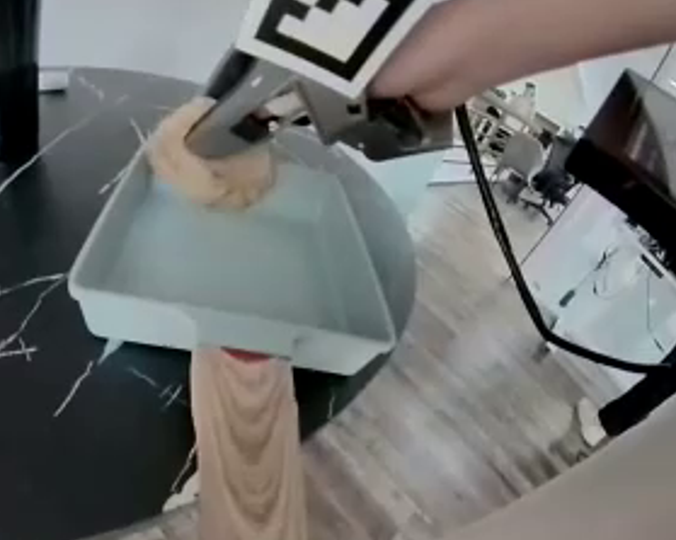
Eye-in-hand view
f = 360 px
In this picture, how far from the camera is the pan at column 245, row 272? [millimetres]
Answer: Somewhere near 243 millimetres.
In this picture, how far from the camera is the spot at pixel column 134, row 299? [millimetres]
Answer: Somewhere near 142 millimetres.
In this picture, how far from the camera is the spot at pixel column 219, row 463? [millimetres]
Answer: Somewhere near 92 millimetres.
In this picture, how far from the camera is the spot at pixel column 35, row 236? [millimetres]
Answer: Somewhere near 194 millimetres.
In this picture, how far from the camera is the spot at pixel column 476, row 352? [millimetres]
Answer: Somewhere near 1677 millimetres.
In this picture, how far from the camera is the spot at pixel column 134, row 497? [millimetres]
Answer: Somewhere near 106 millimetres.
